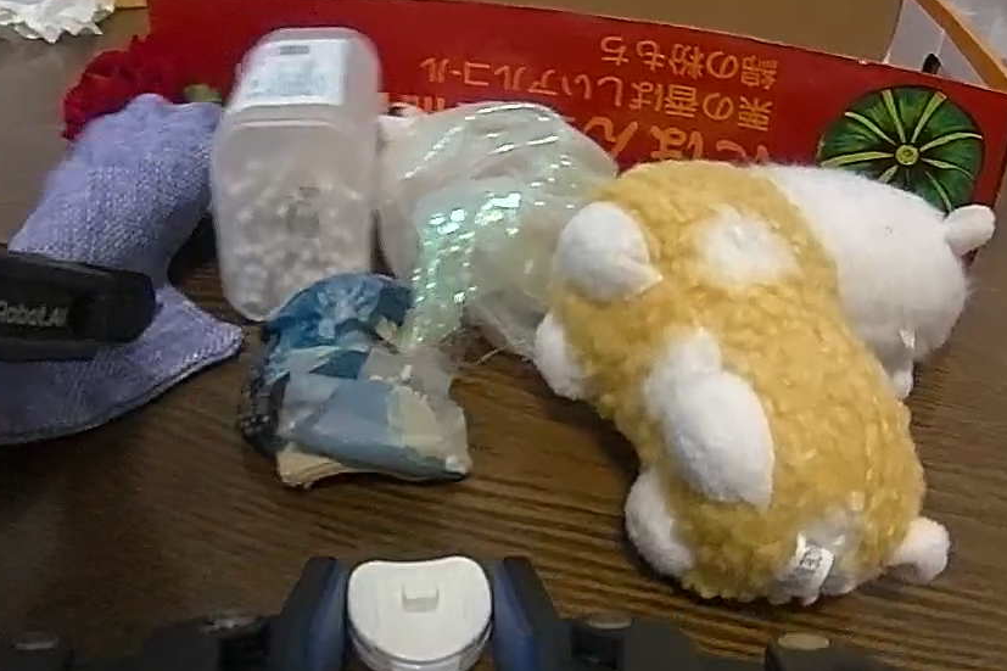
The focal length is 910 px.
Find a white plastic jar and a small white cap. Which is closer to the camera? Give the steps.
White plastic jar: at (297, 128), depth ≈ 22.5 cm
Small white cap: at (419, 618), depth ≈ 14.9 cm
Comparison: 14.9 < 22.5
Closer to the camera: small white cap
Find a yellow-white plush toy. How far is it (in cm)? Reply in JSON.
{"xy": [697, 320], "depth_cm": 16.8}
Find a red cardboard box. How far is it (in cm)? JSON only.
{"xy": [670, 46], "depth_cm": 27.6}
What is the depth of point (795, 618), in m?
0.169
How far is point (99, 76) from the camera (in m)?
0.325
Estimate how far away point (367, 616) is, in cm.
14.8
